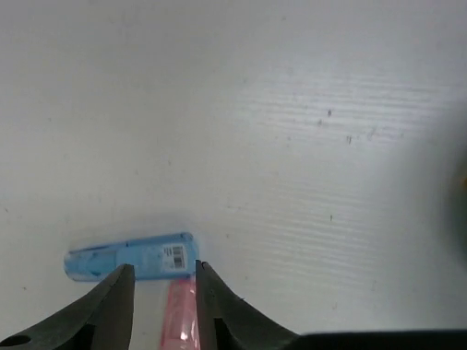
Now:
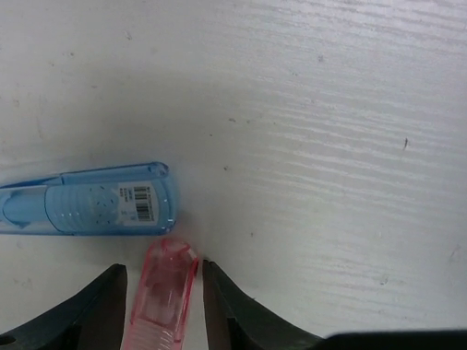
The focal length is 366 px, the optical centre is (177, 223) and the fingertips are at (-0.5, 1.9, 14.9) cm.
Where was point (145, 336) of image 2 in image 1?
out of view
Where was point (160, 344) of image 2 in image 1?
out of view
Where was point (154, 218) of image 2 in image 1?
[185, 266]
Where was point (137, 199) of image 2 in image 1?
[175, 254]
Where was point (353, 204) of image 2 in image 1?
[305, 254]
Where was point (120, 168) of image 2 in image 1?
[163, 236]
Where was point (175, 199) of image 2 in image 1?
[197, 254]
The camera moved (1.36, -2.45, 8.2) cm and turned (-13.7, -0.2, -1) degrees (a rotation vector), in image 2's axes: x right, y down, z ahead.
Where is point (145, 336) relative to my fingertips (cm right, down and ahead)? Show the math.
Same point in image 1: out of view, so can't triangulate
Estimated depth ≈ 15.7 cm
Right of the camera = (x - centre x) * depth / focal length = (145 - 177) * 15.7 / 366 = -1.4 cm
Down from the camera = (y - centre y) * depth / focal length = (336 - 223) * 15.7 / 366 = 4.8 cm
From the fingertips = (right, down, depth) - fingertips = (-1.4, 4.8, 15.7) - (-0.5, 1.9, 14.9) = (-0.9, 2.9, 0.8) cm
Would closing now pinch that exact spot? no
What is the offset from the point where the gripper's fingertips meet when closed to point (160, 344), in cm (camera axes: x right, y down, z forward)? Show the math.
Same point in image 1: out of view, so can't triangulate
Estimated depth ≈ 15.8 cm
Right of the camera = (x - centre x) * depth / focal length = (160 - 177) * 15.8 / 366 = -0.7 cm
Down from the camera = (y - centre y) * depth / focal length = (344 - 223) * 15.8 / 366 = 5.2 cm
From the fingertips = (right, down, depth) - fingertips = (-0.7, 5.2, 15.8) - (-0.5, 1.9, 14.9) = (-0.2, 3.3, 0.9) cm
Would closing now pinch that exact spot? no
